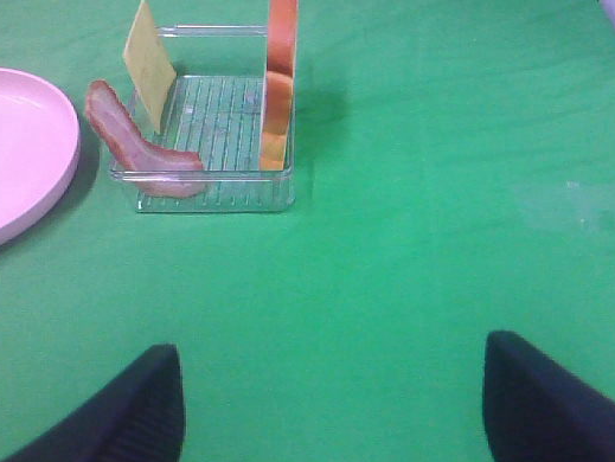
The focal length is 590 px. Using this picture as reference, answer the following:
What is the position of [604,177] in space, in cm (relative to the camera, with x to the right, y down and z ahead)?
(24.6, -4.5, 48.6)

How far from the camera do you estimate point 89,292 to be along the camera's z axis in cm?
42.3

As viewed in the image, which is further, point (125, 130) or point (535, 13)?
point (535, 13)

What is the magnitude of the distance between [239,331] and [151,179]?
13.5cm

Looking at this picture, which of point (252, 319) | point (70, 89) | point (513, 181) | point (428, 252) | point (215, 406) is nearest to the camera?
point (215, 406)

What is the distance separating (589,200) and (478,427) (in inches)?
8.63

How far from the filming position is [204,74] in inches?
22.77

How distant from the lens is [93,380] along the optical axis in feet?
1.251

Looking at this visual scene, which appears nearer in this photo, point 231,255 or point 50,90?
point 231,255

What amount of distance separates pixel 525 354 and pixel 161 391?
6.4 centimetres

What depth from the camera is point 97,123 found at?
1.397 ft

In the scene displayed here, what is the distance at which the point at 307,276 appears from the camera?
428 millimetres

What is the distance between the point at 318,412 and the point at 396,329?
0.078m

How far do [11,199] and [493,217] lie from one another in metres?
0.374

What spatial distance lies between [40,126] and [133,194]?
0.125 m

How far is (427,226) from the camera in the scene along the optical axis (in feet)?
1.494

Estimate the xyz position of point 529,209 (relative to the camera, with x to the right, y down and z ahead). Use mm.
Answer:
(175, -17, 465)

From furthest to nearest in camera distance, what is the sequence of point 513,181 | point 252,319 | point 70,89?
point 70,89
point 513,181
point 252,319

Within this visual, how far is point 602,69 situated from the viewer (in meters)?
0.576

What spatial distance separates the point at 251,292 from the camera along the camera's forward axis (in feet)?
1.380

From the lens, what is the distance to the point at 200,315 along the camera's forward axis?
0.410 metres

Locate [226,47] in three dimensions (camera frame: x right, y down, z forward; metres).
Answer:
(-0.082, -0.186, 0.606)

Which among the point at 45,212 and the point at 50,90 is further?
the point at 50,90
